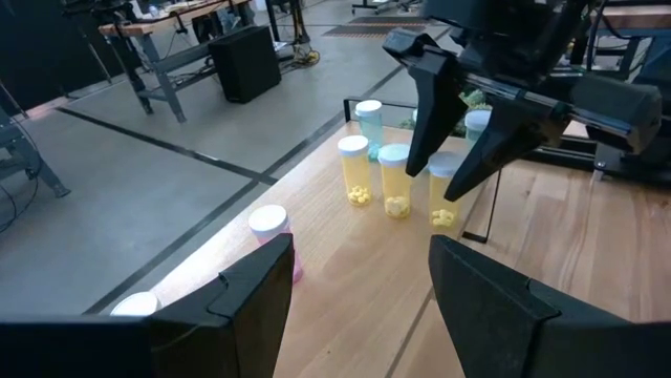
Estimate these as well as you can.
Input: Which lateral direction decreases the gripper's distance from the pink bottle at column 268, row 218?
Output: left
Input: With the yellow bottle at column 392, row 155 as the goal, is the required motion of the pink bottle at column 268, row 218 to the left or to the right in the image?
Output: right
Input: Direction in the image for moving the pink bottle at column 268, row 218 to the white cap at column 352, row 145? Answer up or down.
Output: up
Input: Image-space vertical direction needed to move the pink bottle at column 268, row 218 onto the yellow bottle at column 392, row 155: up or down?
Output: up
